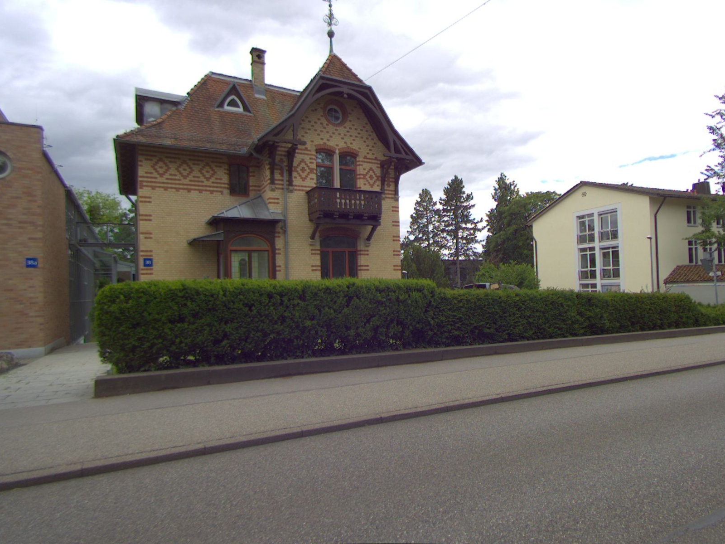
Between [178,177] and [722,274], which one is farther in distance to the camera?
[722,274]

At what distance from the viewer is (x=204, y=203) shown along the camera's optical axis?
17570 mm

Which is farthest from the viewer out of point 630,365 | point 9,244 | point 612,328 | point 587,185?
point 587,185

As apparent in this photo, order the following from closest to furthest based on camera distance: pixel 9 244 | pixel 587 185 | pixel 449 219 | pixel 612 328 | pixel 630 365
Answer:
pixel 630 365 → pixel 612 328 → pixel 9 244 → pixel 587 185 → pixel 449 219

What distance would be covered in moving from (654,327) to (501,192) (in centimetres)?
6515

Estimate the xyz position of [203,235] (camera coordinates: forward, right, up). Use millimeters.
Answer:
(17533, -6051, 1355)

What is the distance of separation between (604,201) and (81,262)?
37536 millimetres

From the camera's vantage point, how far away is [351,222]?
18.9 m

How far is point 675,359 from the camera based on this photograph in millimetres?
8599

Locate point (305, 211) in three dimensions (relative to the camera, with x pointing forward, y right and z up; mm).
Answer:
(17948, -2243, 2316)

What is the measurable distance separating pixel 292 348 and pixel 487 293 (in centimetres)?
500

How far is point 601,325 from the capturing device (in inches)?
519

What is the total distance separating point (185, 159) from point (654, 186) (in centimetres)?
3785

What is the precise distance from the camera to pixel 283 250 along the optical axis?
17356mm

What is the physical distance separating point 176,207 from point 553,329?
45.1 feet

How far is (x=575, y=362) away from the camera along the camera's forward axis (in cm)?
826

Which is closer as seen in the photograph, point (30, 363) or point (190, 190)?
point (30, 363)

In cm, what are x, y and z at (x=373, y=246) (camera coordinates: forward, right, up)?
(1928, 48, 104)

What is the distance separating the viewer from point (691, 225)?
33617mm

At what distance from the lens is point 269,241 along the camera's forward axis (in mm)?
17139

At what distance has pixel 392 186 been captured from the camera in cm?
1976

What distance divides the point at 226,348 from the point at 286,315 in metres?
1.17

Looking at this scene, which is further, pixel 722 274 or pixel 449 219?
pixel 449 219
